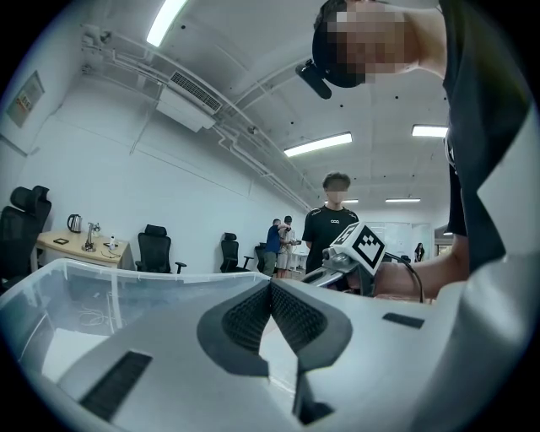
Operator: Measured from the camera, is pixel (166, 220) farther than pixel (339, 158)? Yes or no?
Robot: No
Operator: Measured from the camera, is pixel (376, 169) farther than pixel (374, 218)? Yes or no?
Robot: No
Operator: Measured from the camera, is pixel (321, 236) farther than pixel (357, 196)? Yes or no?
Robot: No
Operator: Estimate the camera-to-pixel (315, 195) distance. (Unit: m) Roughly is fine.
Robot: I'd say 5.6 m.
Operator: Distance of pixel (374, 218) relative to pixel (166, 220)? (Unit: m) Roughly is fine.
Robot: About 6.7 m, straight-line.
